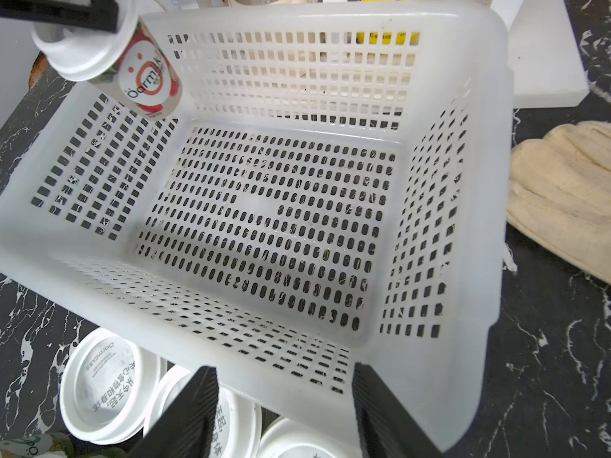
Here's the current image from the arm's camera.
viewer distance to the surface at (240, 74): 27.1cm
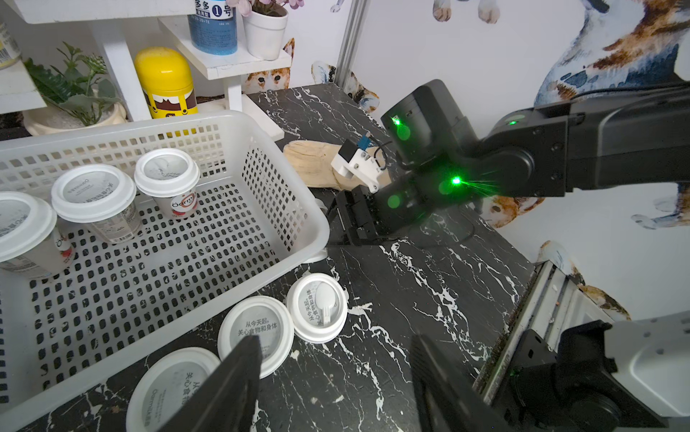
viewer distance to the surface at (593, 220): 45.9cm
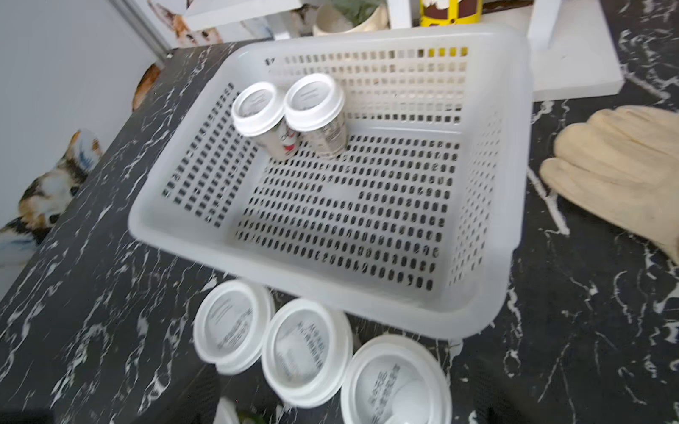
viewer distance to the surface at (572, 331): 22.9cm
